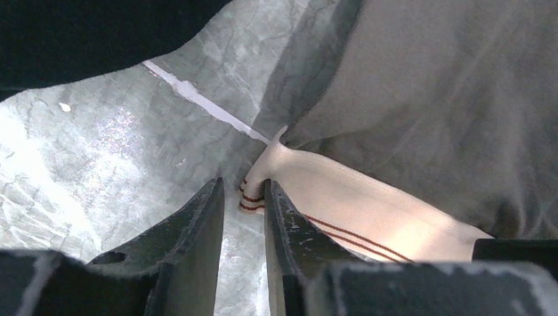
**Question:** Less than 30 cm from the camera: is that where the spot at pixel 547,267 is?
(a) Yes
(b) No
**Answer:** (a)

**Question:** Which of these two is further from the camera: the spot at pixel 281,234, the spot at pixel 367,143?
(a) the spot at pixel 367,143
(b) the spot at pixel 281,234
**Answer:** (a)

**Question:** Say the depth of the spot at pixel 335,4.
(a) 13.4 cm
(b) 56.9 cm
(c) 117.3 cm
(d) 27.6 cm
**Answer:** (a)

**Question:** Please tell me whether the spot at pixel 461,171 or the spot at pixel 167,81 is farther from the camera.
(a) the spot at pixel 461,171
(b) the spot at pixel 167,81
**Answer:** (a)

